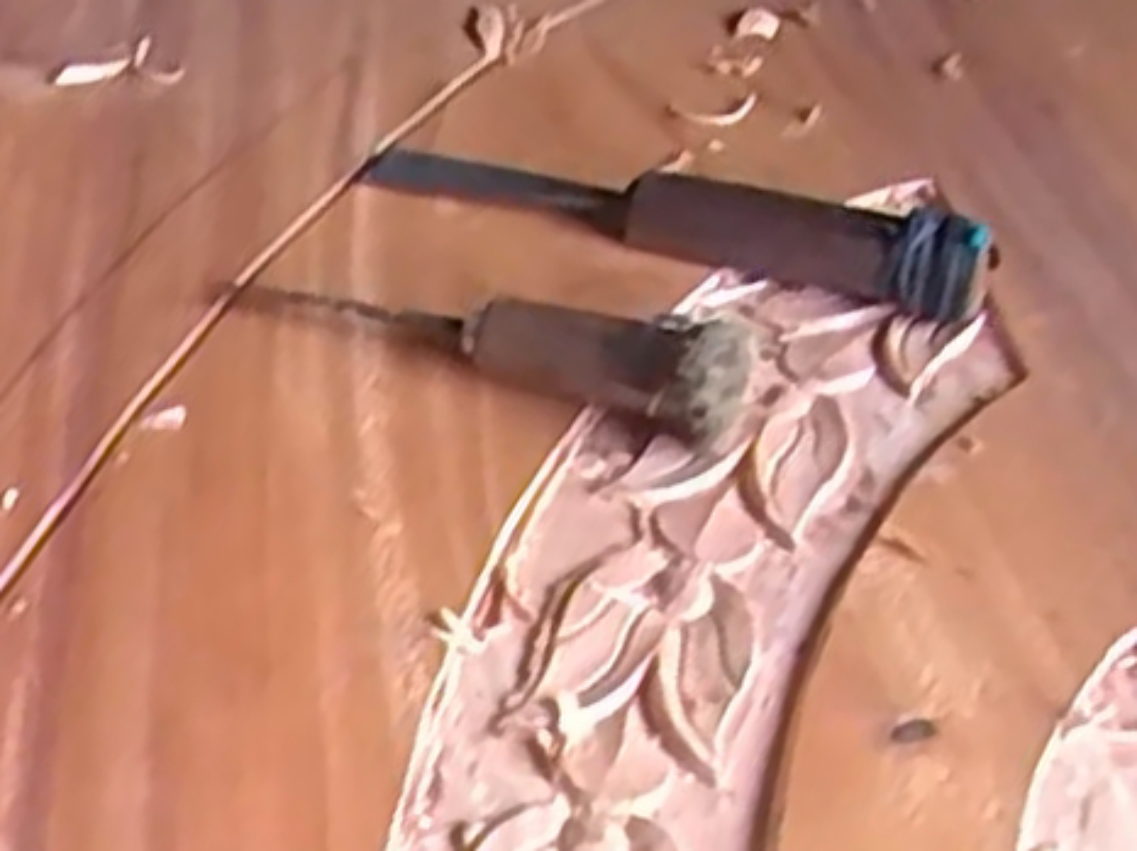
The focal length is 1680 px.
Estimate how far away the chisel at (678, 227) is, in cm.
58.8
